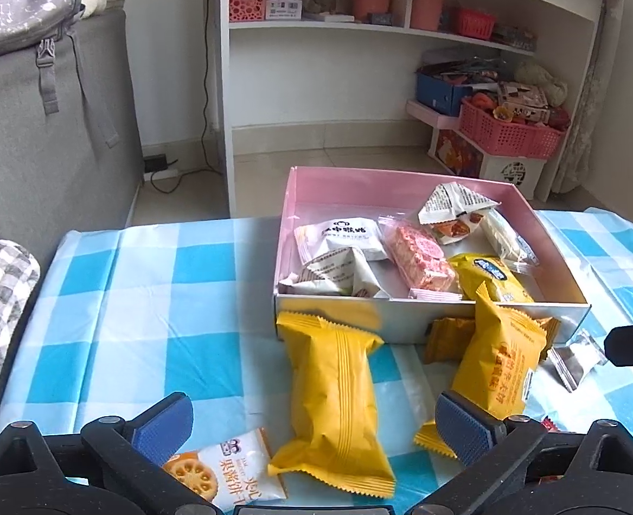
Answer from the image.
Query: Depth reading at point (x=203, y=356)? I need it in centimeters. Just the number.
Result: 27.6
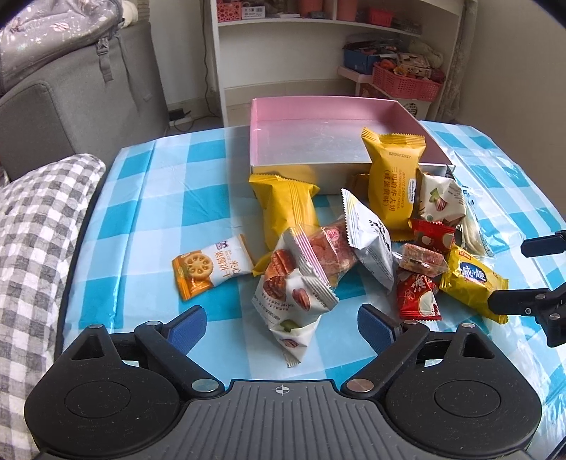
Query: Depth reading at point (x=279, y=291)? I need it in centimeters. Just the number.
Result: 17.5
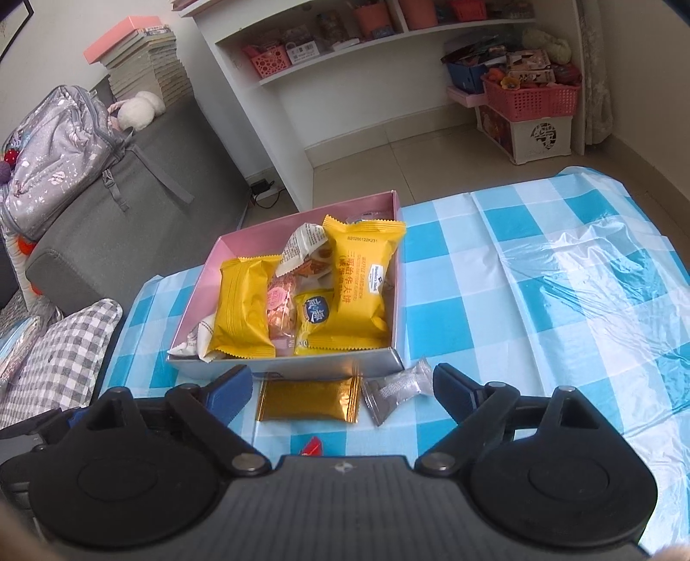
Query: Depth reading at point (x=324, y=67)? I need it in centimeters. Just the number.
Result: 94.0
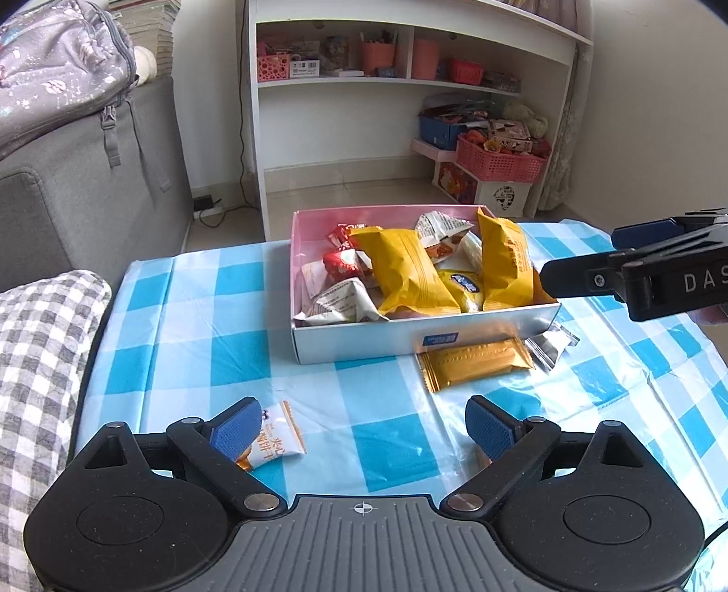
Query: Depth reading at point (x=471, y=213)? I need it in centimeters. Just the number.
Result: 44.1
